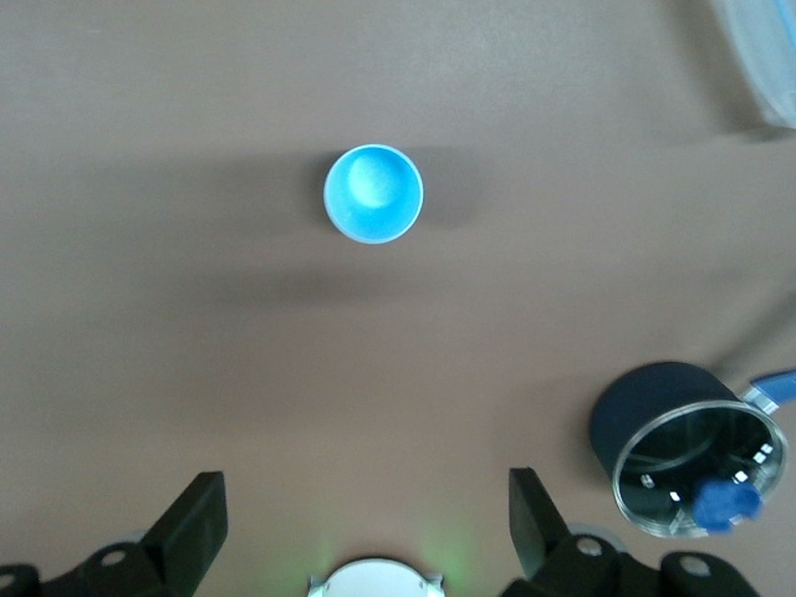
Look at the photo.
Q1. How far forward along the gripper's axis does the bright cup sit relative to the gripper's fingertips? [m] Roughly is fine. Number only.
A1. 0.29

